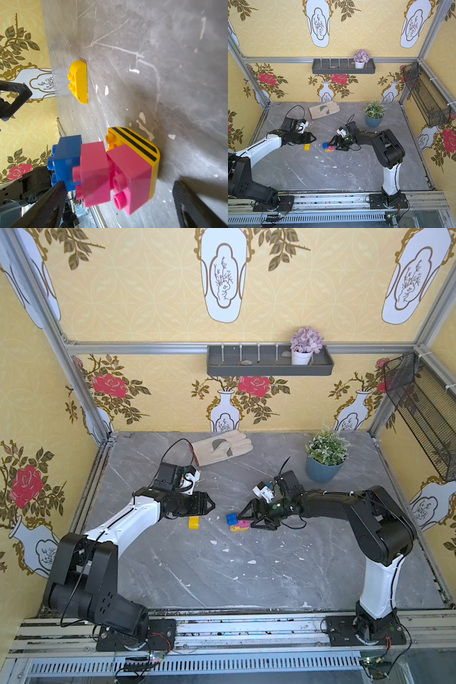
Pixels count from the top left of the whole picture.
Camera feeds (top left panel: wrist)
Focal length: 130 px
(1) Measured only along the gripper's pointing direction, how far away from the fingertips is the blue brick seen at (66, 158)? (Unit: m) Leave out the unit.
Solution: 0.010
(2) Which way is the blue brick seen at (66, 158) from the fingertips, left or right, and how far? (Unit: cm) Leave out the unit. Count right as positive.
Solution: -3.9
